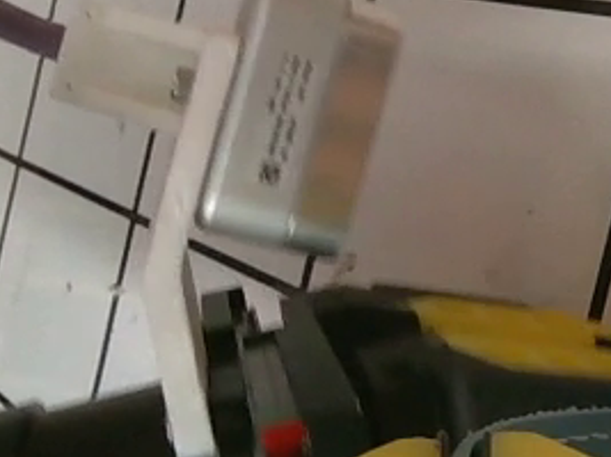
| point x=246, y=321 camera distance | 20 cm |
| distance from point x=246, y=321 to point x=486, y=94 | 9 cm |
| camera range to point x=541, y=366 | 16 cm |
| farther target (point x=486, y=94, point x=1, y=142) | point x=1, y=142 |
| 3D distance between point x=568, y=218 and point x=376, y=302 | 6 cm |
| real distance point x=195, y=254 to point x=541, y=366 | 19 cm |
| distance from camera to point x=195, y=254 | 33 cm |
